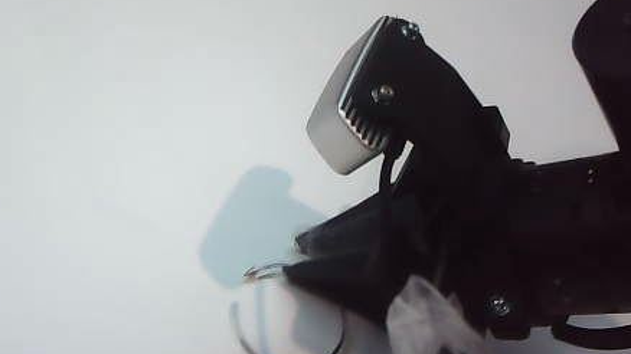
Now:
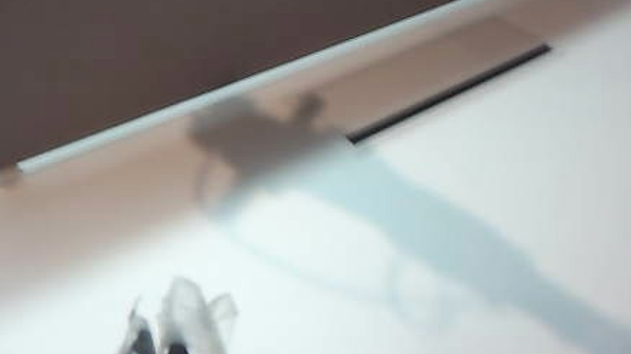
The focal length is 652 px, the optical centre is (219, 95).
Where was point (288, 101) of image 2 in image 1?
out of view
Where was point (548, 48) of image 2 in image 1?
out of view
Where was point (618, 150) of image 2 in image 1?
out of view
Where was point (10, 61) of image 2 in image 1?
out of view
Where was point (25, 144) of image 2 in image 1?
out of view
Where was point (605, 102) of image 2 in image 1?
out of view
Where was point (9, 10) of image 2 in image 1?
out of view
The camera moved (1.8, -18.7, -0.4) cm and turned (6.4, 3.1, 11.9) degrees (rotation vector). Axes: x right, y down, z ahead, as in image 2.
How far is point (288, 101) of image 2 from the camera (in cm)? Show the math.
In image 1: out of view, so can't triangulate
Depth by eye ≈ 72.7 cm
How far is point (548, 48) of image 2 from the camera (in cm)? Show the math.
In image 1: out of view, so can't triangulate
Depth by eye ≈ 85.7 cm
